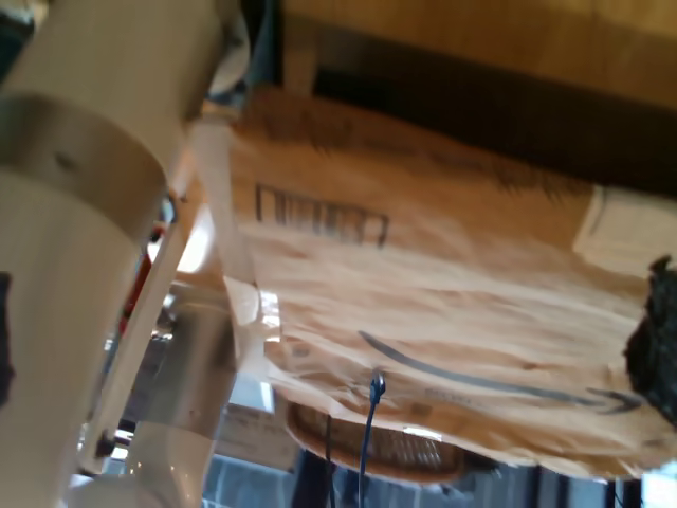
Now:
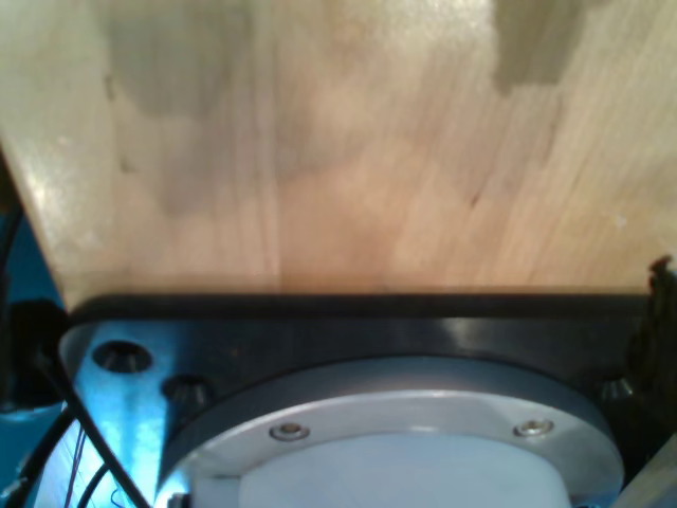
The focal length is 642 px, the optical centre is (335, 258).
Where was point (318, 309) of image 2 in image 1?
out of view
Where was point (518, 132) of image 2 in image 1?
out of view
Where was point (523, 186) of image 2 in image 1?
out of view
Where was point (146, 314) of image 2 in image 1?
out of view
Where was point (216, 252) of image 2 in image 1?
out of view
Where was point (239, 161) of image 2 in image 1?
out of view
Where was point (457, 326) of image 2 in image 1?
out of view
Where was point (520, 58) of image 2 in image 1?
out of view
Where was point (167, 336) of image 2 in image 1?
out of view
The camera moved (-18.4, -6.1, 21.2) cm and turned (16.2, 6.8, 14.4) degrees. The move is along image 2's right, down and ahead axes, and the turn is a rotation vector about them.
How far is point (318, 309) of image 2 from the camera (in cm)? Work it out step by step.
Same point in image 1: out of view, so can't triangulate
Depth ~ 13.1 cm
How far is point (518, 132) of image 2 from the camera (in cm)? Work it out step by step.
Same point in image 1: out of view, so can't triangulate
Depth ~ 10.4 cm
